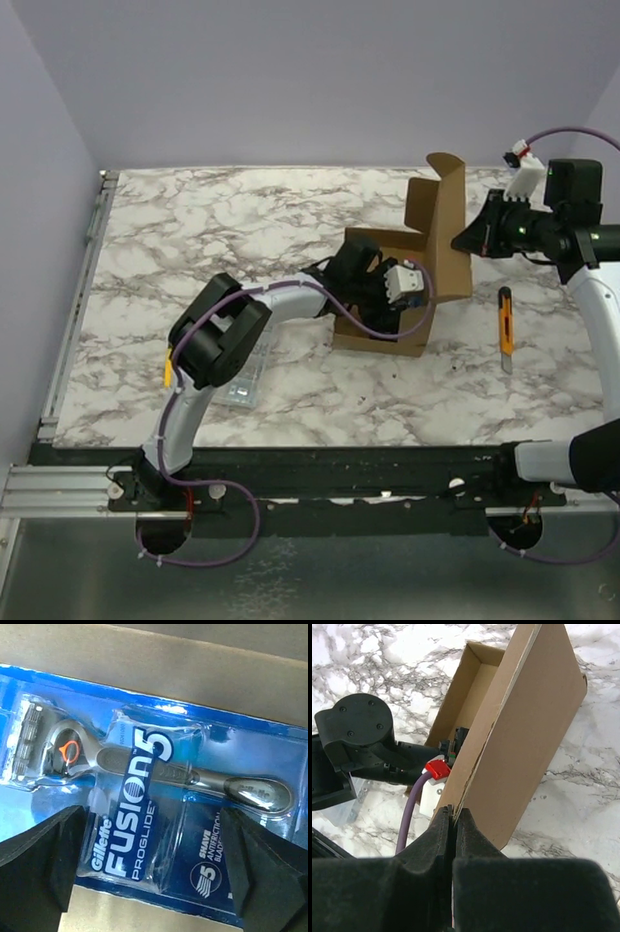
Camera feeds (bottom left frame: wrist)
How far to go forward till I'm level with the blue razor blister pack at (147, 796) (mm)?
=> around 9 mm
